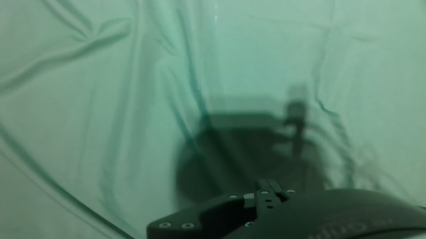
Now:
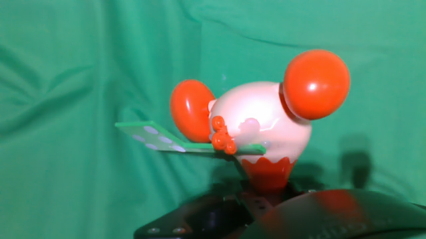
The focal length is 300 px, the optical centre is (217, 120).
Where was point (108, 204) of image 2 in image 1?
[134, 112]
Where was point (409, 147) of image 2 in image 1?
[326, 93]
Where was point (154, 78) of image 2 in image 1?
[168, 31]
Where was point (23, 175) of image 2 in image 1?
[77, 88]
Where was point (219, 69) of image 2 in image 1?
[212, 30]
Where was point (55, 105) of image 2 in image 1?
[101, 44]
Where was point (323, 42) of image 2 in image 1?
[282, 19]
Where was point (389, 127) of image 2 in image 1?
[316, 79]
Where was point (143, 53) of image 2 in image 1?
[162, 14]
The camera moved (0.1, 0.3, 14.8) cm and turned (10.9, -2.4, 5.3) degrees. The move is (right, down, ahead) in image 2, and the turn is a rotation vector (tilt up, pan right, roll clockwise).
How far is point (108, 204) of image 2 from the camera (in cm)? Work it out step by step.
In image 1: (134, 112)
Lens distortion: small
With the camera's turn undone = (134, 112) rotated by (-10.9, 2.4, -5.3) degrees = (148, 176)
Parallax in x = 148 - 108 = 40 px
Pixels from centre = 148 - 217 = -69 px
Depth = (focal length * move right - pixels from centre * move ahead) / parallax = (300 * 0.1 - (-69) * 14.8) / 40 = (30 - (-1021.2)) / 40 = 1051.2 / 40 = 26.3 cm
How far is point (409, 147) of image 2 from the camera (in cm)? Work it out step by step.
In image 1: (326, 93)
Lens distortion: small
With the camera's turn undone = (326, 93) rotated by (-10.9, 2.4, -5.3) degrees = (340, 139)
Parallax in x = 340 - 409 = -69 px
Pixels from centre = 340 - 217 = 123 px
Depth = (focal length * move right - pixels from centre * move ahead) / parallax = (300 * 0.1 - 123 * 14.8) / (-69) = (30 - 1820.4) / (-69) = -1790.4 / (-69) = 25.9 cm
